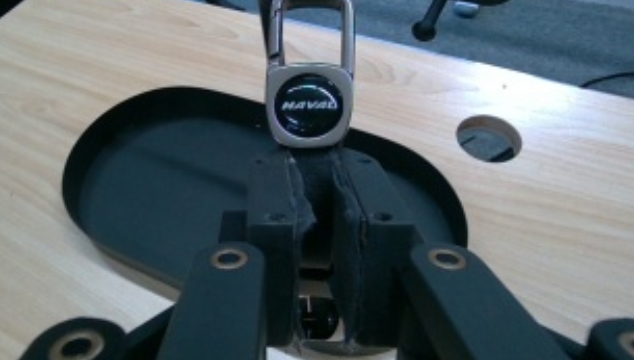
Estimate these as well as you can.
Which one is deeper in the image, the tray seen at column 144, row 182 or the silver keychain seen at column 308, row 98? The tray.
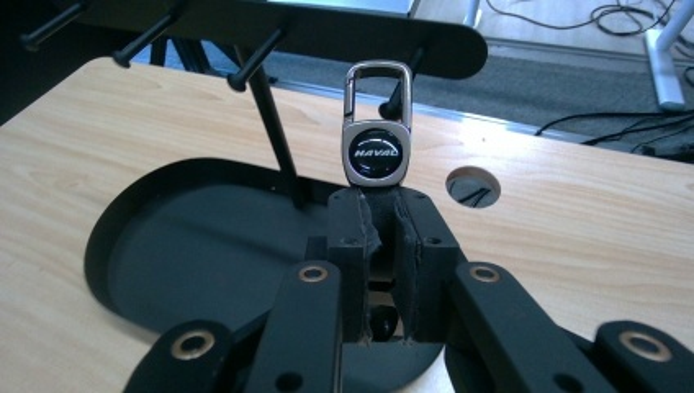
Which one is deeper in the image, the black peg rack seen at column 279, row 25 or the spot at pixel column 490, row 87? The spot at pixel column 490, row 87.
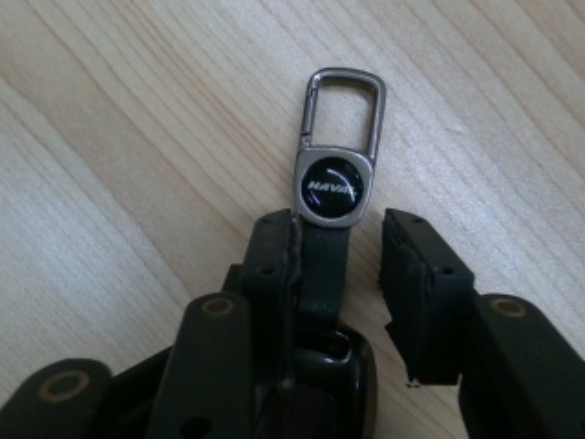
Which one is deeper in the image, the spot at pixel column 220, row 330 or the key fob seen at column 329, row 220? The key fob seen at column 329, row 220.
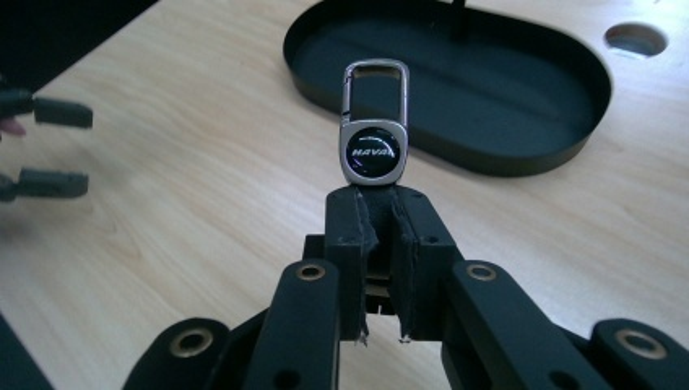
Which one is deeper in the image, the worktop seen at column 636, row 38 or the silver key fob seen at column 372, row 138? The worktop.
